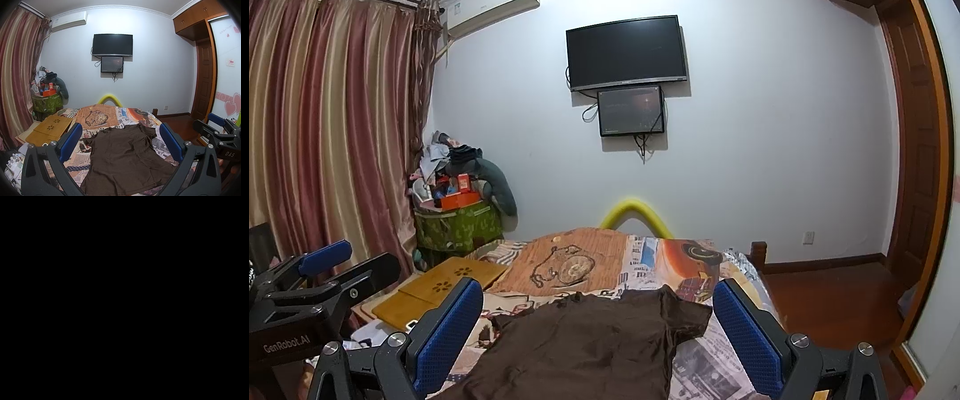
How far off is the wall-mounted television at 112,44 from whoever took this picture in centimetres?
147cm
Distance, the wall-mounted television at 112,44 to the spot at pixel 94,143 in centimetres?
158cm
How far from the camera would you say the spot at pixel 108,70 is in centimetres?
158cm
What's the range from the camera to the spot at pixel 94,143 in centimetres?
44cm
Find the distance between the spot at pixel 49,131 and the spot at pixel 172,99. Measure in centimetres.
231cm
